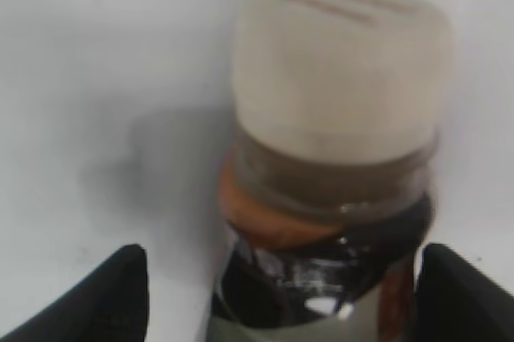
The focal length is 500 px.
Q: in the gripper's own frame, how should the end effector translate to align with the bottle? Right: 0.7 centimetres; up: 3.5 centimetres
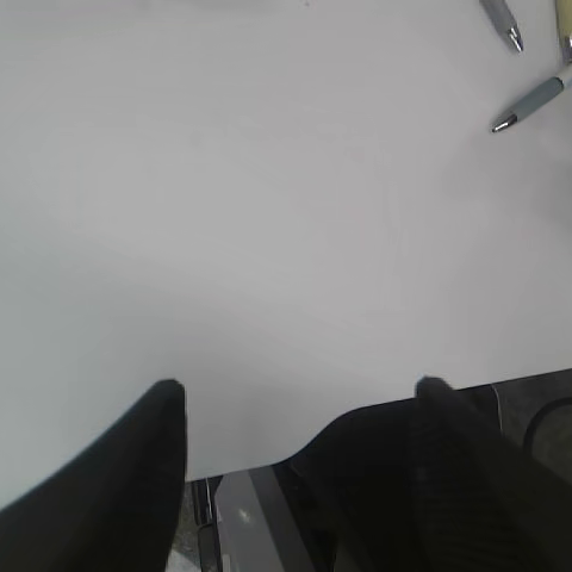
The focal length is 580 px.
Q: in the gripper's own frame, how should the end effector translate to align with the beige pen? Right: 18.1 centimetres; up: 8.6 centimetres
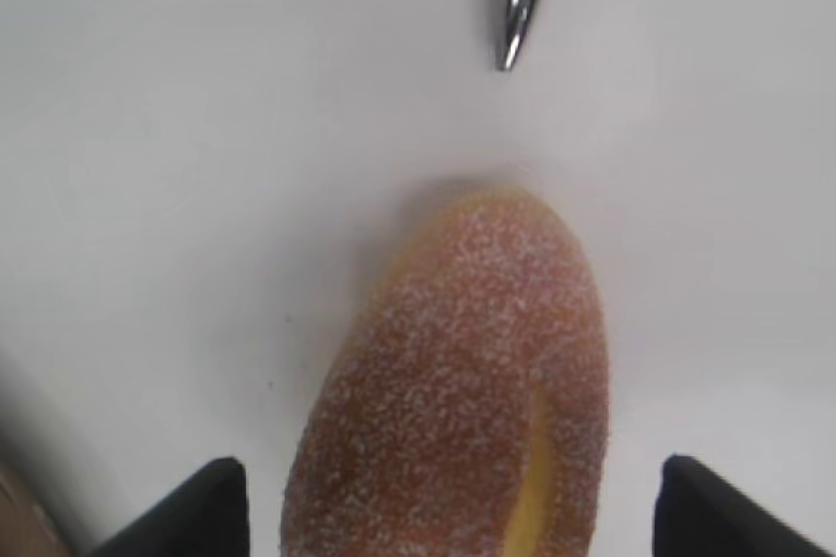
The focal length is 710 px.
Q: in the gripper's own frame, how should the end effector translate to align with the bread at pixel 442,492? Left: 0.2 centimetres; up: 0.3 centimetres
